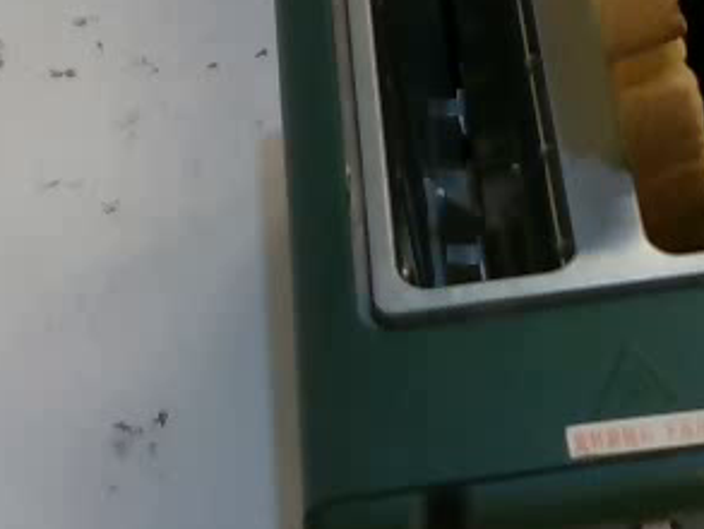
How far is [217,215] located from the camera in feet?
1.63

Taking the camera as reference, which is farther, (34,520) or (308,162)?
(34,520)

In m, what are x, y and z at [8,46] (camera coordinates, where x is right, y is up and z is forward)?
(-0.126, 0.080, 0.550)

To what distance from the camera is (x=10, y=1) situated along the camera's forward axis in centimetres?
56.2

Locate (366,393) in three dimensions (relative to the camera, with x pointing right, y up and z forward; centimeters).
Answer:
(0.3, -2.4, 26.8)

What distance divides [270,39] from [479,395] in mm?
294

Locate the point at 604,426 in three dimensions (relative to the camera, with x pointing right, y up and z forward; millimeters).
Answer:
(45, -29, 256)

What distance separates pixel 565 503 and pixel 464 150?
0.554 ft

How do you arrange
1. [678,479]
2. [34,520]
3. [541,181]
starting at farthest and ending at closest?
[34,520]
[541,181]
[678,479]

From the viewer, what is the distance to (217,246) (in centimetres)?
48.9

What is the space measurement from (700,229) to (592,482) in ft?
0.23

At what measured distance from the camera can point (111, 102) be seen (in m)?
0.53

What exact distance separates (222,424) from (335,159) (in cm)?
17.6

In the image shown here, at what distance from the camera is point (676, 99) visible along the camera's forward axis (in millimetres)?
274

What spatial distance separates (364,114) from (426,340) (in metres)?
0.06

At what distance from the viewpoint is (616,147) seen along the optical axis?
288 mm

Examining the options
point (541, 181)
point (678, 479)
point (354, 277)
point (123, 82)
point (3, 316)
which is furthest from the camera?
point (123, 82)

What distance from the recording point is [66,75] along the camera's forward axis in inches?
21.21

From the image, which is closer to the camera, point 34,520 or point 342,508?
point 342,508

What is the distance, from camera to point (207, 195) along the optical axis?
50.1 centimetres

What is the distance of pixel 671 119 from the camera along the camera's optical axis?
27.6 cm

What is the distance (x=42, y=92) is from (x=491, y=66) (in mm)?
199

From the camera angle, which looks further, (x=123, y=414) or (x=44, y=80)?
(x=44, y=80)
